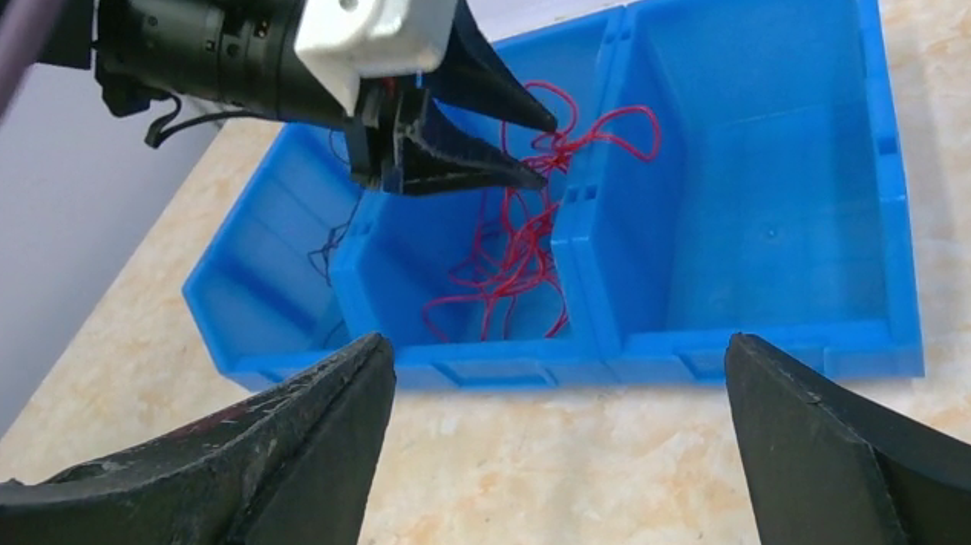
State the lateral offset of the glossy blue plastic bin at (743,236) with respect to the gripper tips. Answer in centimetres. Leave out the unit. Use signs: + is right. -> 11.0
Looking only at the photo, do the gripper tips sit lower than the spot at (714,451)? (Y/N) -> N
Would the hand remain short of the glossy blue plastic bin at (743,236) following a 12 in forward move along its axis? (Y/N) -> N
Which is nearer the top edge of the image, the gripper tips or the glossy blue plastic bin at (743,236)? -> the glossy blue plastic bin at (743,236)
